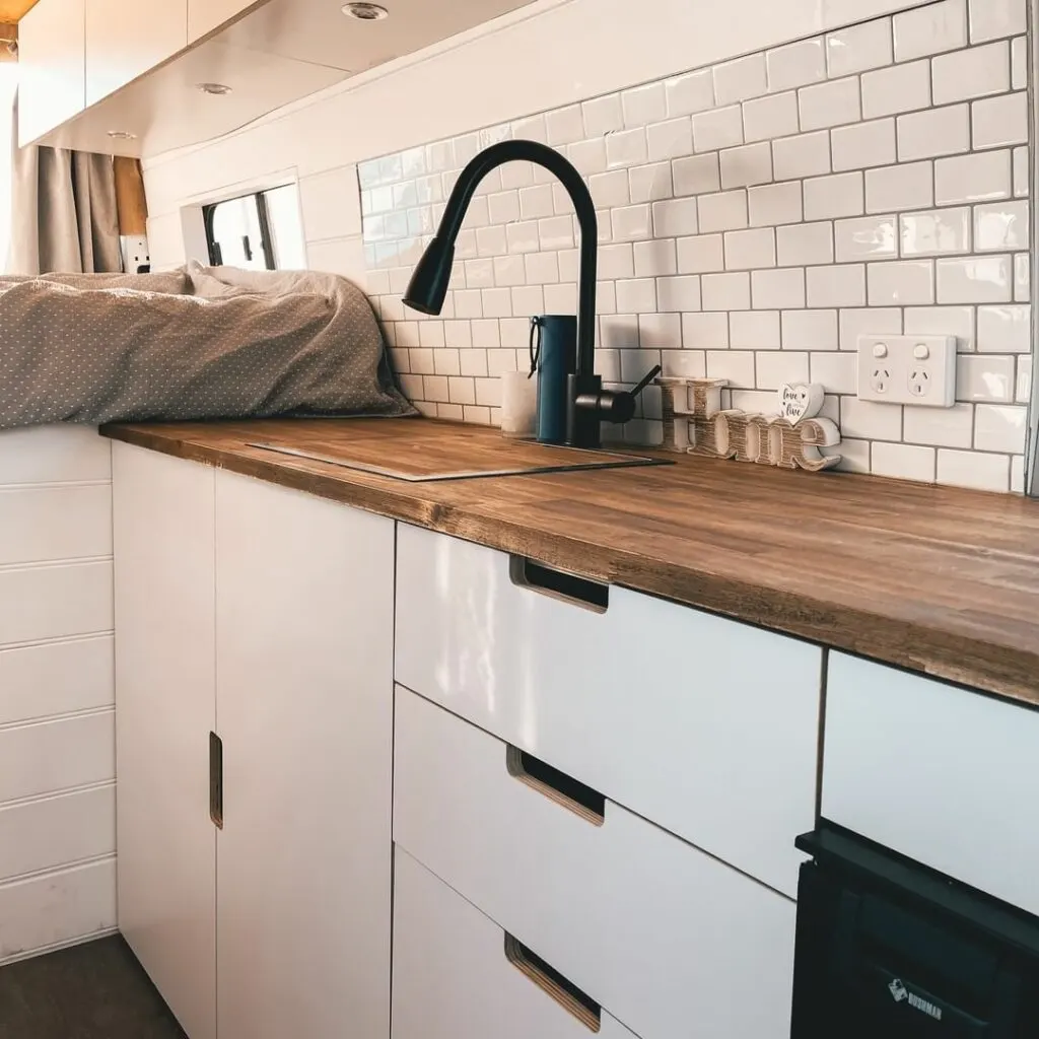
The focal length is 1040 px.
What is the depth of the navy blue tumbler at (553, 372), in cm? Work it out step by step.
Edge pixels: (553, 314), (553, 444)
True span ≈ 21.8 cm
Span in pixels = 444 − 314 = 130 px
Depth = focal length × true span ÷ span in pixels = 1040 × 21.8 ÷ 130 = 174.4 cm
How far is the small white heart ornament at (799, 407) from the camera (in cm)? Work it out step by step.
Edge pixels: (779, 403), (824, 403)
True span ≈ 6.3 cm
Span in pixels = 824 − 779 = 45 px
Depth = focal length × true span ÷ span in pixels = 1040 × 6.3 ÷ 45 = 145.6 cm
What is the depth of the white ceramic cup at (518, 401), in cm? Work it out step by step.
Edge pixels: (519, 371), (519, 438)
True span ≈ 11.9 cm
Span in pixels = 438 − 371 = 67 px
Depth = focal length × true span ÷ span in pixels = 1040 × 11.9 ÷ 67 = 184.7 cm
